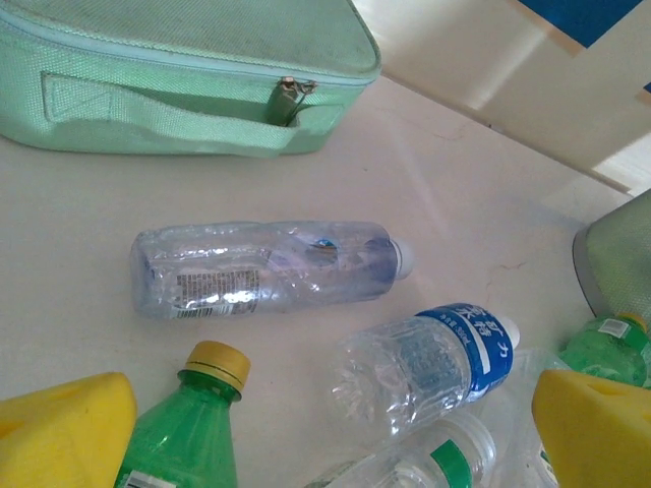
Distance (the green bottle near (179, 447), the point at (481, 462)) = 16.7 centimetres
direct distance the point at (575, 57)–the point at (254, 334) = 53.2 centimetres
the point at (254, 334) observed depth = 24.7 centimetres
